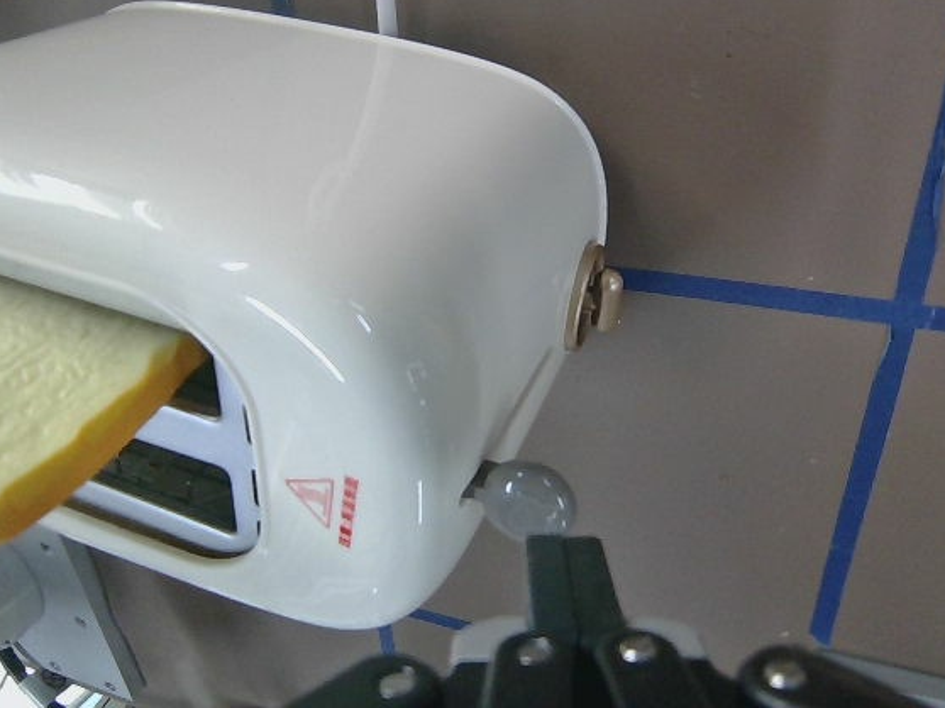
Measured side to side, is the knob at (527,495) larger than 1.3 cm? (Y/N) Y
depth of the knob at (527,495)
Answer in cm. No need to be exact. 19 cm
